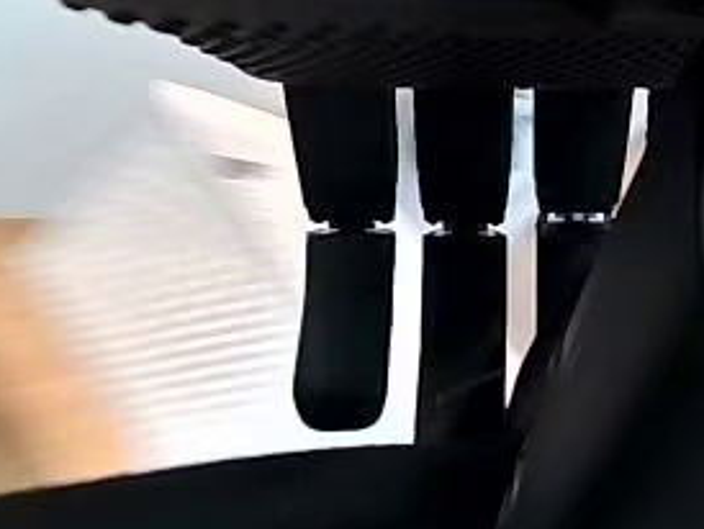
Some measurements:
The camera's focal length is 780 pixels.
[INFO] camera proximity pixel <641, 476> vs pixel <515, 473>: pixel <641, 476>
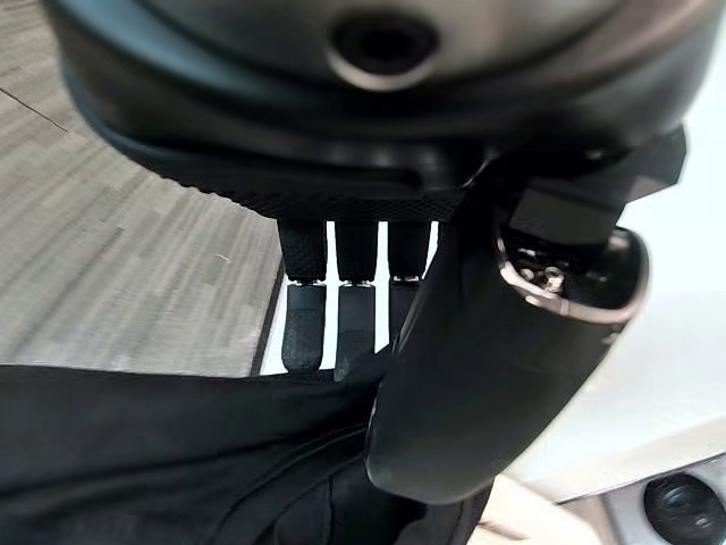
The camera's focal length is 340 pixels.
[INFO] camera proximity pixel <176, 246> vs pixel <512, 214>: pixel <512, 214>
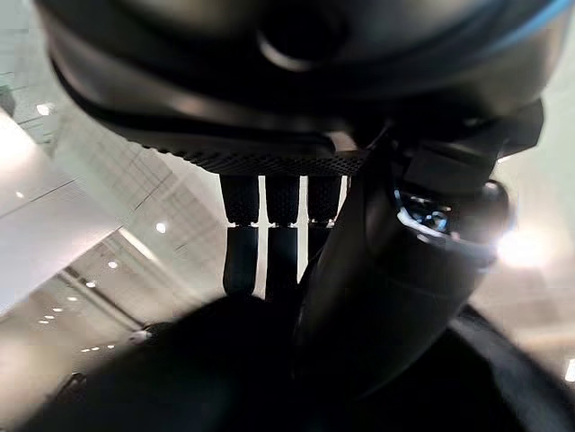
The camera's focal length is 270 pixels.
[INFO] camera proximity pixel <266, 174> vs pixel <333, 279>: pixel <333, 279>
